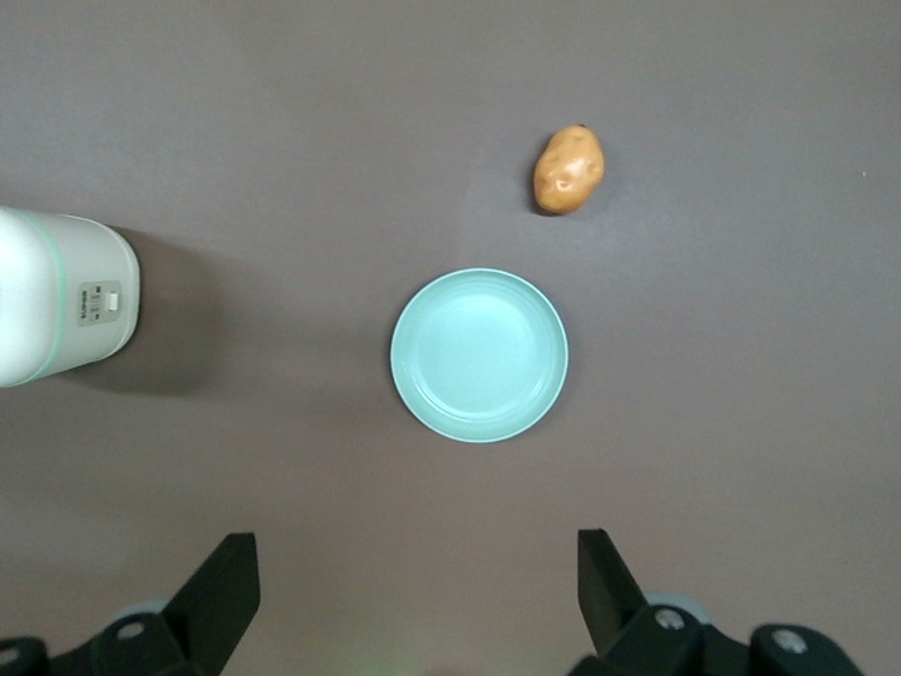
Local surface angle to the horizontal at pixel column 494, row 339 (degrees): 0 degrees
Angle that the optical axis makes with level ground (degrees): 82 degrees
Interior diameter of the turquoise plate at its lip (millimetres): 184 mm
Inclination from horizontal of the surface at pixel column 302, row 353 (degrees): 0 degrees
